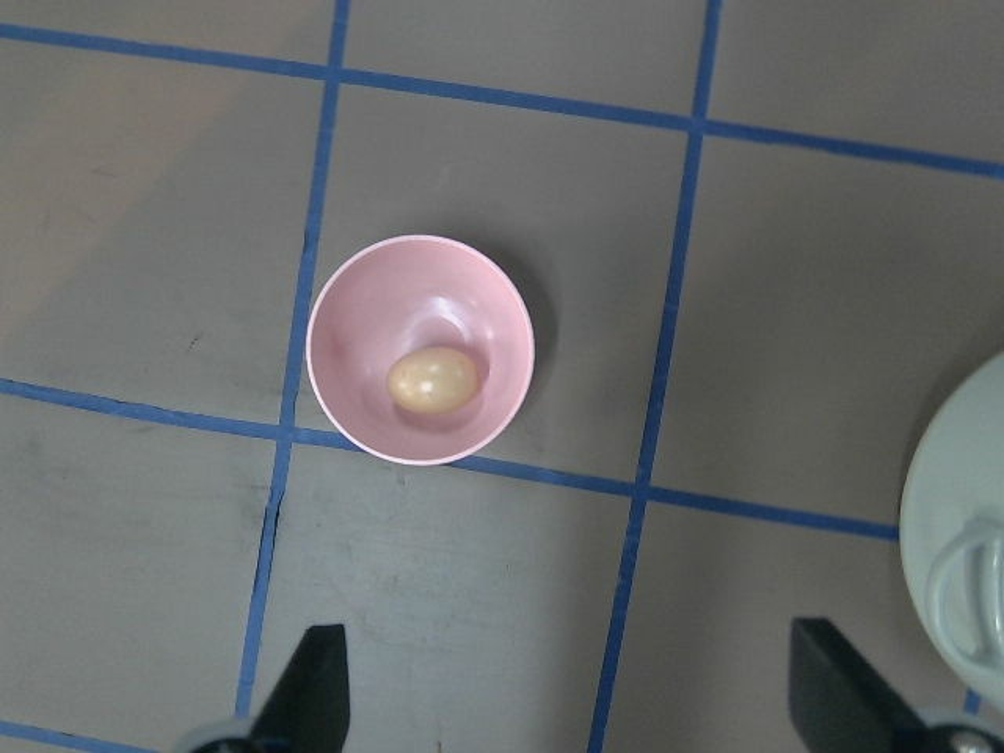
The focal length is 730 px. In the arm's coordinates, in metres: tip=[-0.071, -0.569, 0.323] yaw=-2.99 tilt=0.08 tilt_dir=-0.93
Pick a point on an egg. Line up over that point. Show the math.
Egg: pixel (433, 380)
Going straight down, the gripper lands at: (544, 449)
Offset right in the picture: about -0.069 m
Offset up in the picture: about 0.048 m
Picture right, in the arm's axes = (cos(yaw), sin(yaw)) = (cos(-2.99), sin(-2.99)) = (-0.989, -0.151)
Picture up, in the arm's axes = (-sin(yaw), cos(yaw)) = (0.151, -0.989)
Move = offset right * picture right + offset up * picture up = -0.069 * (-0.989, -0.151) + 0.048 * (0.151, -0.989) = (0.075, -0.037) m
Target = tip + move = (-0.071, -0.569) + (0.075, -0.037) = (0.004, -0.606) m
Length of the move = sqrt(0.075^2 + (-0.037)^2) = 0.084 m
Lined up to begin with (within 0.02 m)? 0.084 >= 0.02, so no
